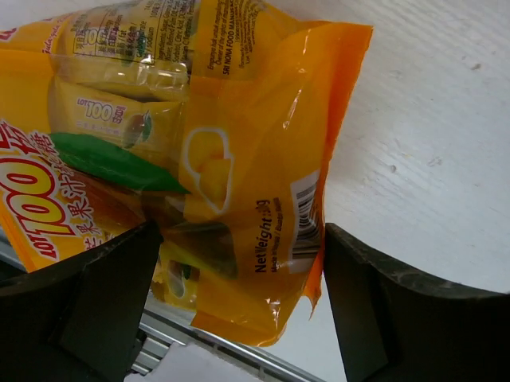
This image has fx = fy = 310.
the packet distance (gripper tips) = 6.1cm
